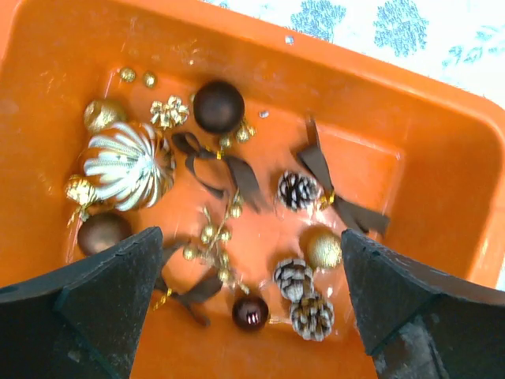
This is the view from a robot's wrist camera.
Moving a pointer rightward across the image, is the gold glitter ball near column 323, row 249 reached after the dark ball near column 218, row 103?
yes
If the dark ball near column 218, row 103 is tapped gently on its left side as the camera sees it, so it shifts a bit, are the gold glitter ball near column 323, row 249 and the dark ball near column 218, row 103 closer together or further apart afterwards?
closer together
